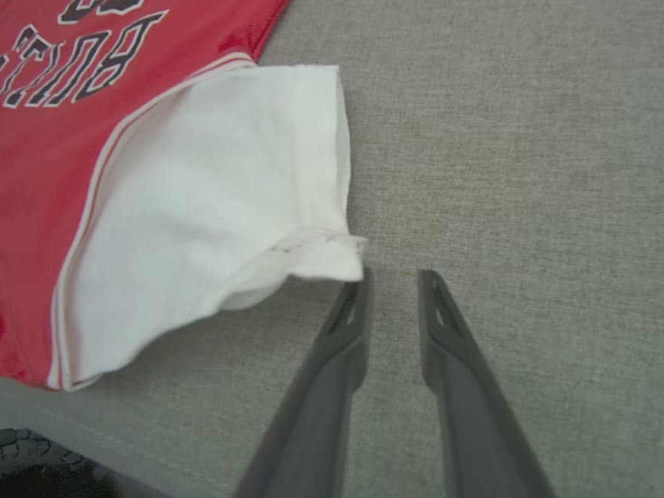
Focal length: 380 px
Checking: how far is pixel 560,369 from my camera right now?
A) 27 cm
B) 10 cm
C) 17 cm
D) 45 cm
Answer:
B)
What's the camera's distance to pixel 318,161?
A) 41 cm
B) 14 cm
C) 8 cm
D) 24 cm
Answer:
B)
In this picture, how far from the camera is pixel 342,210?
A) 14 cm
B) 6 cm
C) 28 cm
D) 59 cm
Answer:
A)
